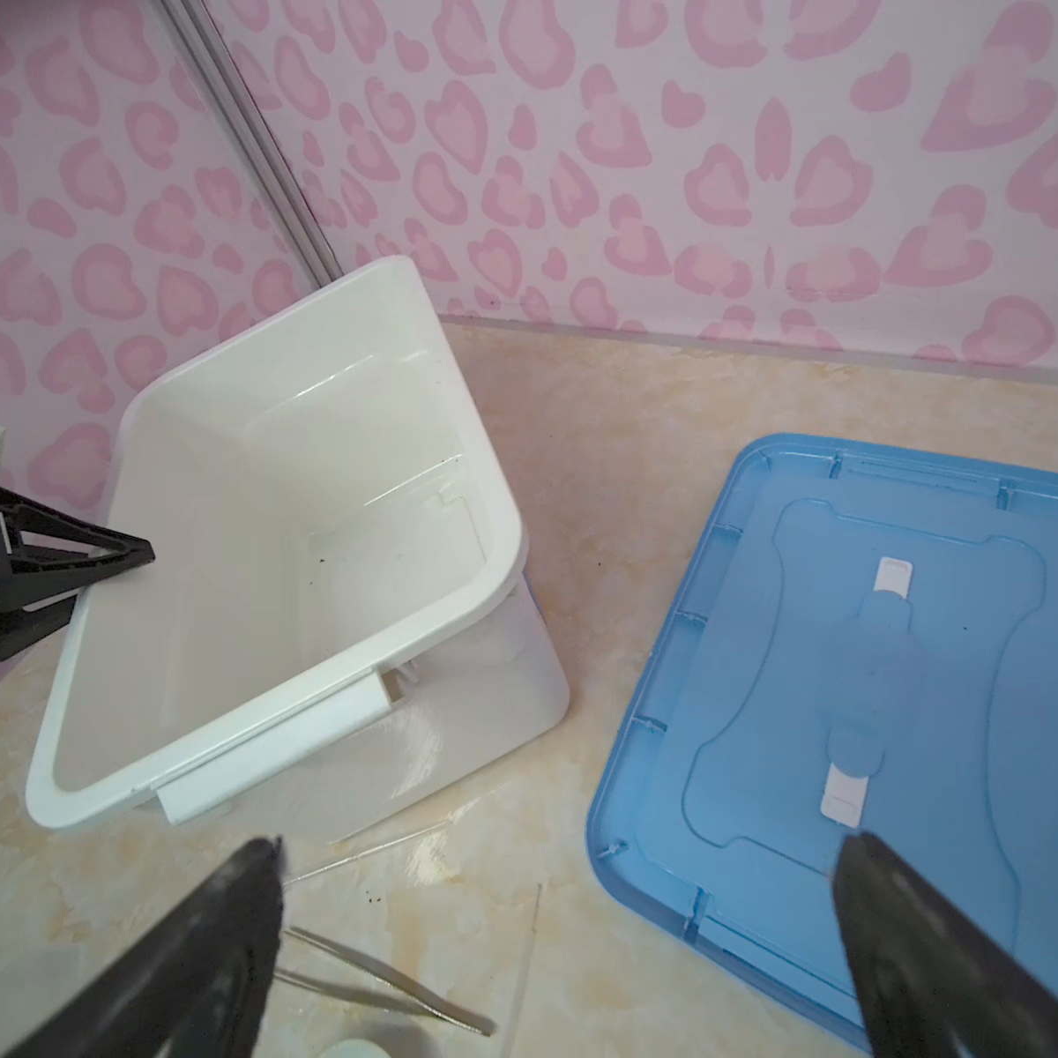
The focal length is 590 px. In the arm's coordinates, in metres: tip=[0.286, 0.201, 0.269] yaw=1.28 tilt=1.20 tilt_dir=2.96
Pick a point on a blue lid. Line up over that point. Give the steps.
Blue lid: at (940, 711)
Where the gripper would land: (695, 1008)
Offset right in the image ≈ 0.154 m
Offset up in the image ≈ 0.119 m
Image right, in the arm's axes = (cos(yaw), sin(yaw)) = (cos(1.28), sin(1.28)) = (0.287, 0.958)
Image up, in the arm's axes = (-sin(yaw), cos(yaw)) = (-0.958, 0.287)
Move = offset right × image right + offset up × image up = 0.154 × (0.287, 0.958) + 0.119 × (-0.958, 0.287) = (-0.070, 0.182) m
Goal = tip + move = (0.286, 0.201) + (-0.070, 0.182) = (0.216, 0.383) m
Length of the move = √((-0.070)² + 0.182²) = 0.195 m
Lined up before moving (within 0.02 m)? 0.195 ≥ 0.02, so no
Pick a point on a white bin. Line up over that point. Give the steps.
White bin: at (305, 611)
Where the gripper would land: (695, 1008)
Offset right in the image ≈ -0.273 m
Offset up in the image ≈ 0.251 m
Image right, in the arm's axes = (cos(yaw), sin(yaw)) = (cos(1.28), sin(1.28)) = (0.287, 0.958)
Image up, in the arm's axes = (-sin(yaw), cos(yaw)) = (-0.958, 0.287)
Move = offset right × image right + offset up × image up = -0.273 × (0.287, 0.958) + 0.251 × (-0.958, 0.287) = (-0.319, -0.189) m
Goal = tip + move = (0.286, 0.201) + (-0.319, -0.189) = (-0.033, 0.012) m
Length of the move = √((-0.319)² + (-0.189)²) = 0.371 m
Lined up before moving (within 0.02 m)? 0.371 ≥ 0.02, so no
